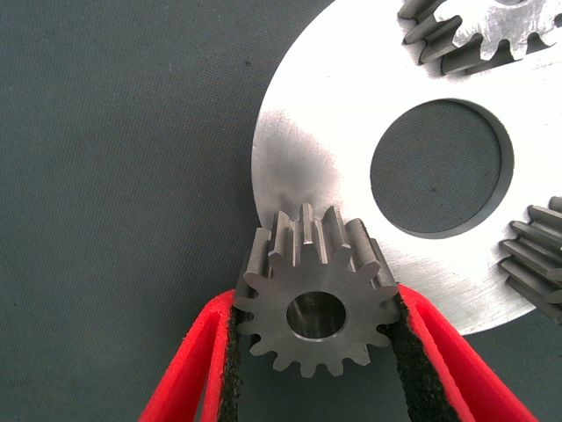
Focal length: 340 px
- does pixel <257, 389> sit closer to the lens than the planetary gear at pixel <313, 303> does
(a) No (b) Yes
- (a) No
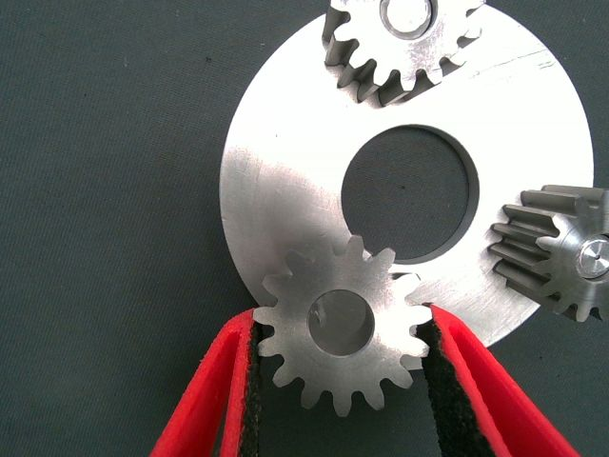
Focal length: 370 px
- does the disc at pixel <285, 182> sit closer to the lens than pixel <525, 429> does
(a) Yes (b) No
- (b) No
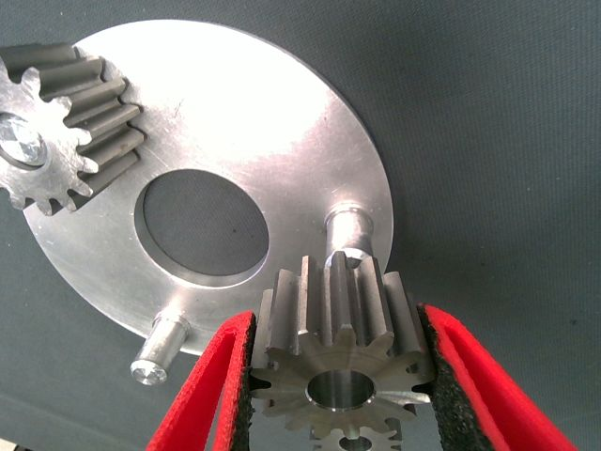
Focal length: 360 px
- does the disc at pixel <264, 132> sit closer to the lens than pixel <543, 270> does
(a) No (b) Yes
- (b) Yes
